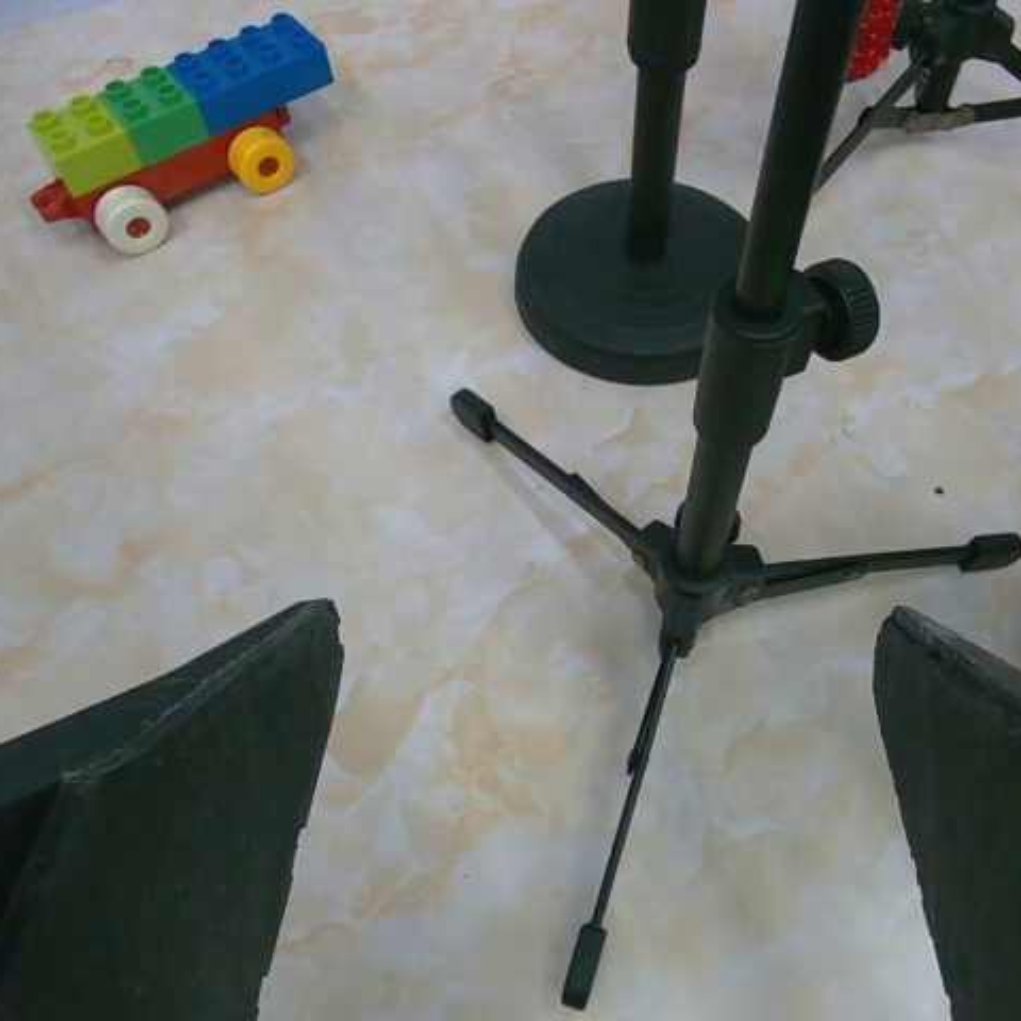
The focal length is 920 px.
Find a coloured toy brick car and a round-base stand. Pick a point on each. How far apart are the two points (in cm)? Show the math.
Coloured toy brick car: at (179, 128), depth ~ 39.6 cm
Round-base stand: at (611, 309), depth ~ 37.4 cm
Difference in the image plane ~ 20.5 cm
Depth difference = 39.6 - 37.4 = 2.2 cm
Total distance = sqrt(difference in the image plane**2 + depth difference**2) = sqrt(20.5**2 + 2.2**2) = 20.6 cm
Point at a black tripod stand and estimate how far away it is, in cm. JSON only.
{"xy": [785, 317], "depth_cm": 18.5}
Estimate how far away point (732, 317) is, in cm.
18.5
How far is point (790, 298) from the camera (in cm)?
18.7
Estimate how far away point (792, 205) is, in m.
0.161
